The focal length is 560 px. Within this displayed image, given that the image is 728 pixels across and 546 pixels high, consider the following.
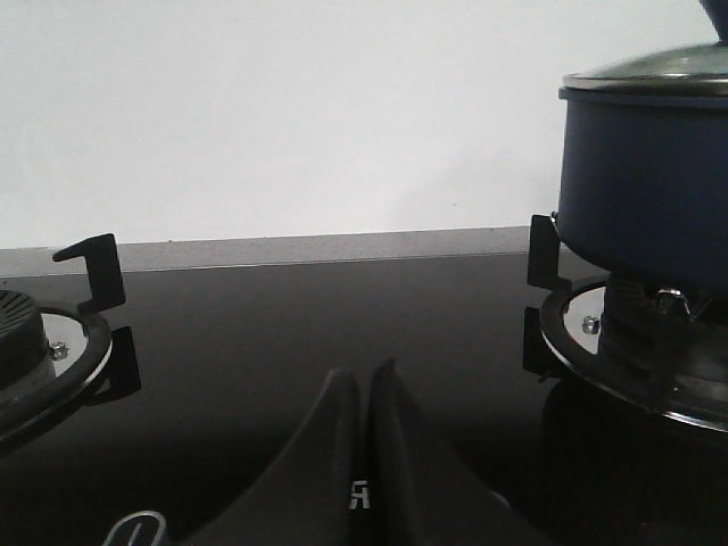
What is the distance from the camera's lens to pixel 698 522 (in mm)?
208

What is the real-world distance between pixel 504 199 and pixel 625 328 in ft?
0.939

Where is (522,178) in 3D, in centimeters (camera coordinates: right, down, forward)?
(15.8, -7.3, 56.3)

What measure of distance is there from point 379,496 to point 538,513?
163mm

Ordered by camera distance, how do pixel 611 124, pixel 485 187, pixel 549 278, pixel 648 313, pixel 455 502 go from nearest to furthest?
pixel 455 502
pixel 611 124
pixel 648 313
pixel 549 278
pixel 485 187

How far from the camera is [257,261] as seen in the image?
493 millimetres

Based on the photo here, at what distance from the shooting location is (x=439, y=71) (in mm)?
526

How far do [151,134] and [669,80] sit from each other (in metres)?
0.442

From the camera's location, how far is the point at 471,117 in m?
0.540

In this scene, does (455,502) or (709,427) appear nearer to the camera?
(455,502)

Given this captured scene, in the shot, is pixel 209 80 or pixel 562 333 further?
pixel 209 80

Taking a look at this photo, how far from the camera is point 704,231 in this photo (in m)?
0.235

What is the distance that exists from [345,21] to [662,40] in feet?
0.967

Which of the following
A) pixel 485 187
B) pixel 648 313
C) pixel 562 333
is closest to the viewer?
pixel 648 313

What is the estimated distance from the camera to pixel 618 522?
0.690 feet

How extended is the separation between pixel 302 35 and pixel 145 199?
0.216m

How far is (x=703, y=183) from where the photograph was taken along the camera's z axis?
230 mm

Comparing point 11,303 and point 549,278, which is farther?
point 549,278

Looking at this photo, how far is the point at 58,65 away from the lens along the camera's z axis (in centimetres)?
50.4

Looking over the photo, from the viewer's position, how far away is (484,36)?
519 mm

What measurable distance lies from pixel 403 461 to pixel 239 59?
1.635ft

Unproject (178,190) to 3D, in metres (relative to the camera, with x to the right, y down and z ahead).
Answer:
(-0.181, -0.058, 0.545)

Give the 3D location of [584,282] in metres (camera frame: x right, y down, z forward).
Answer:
(0.152, 0.022, 0.391)
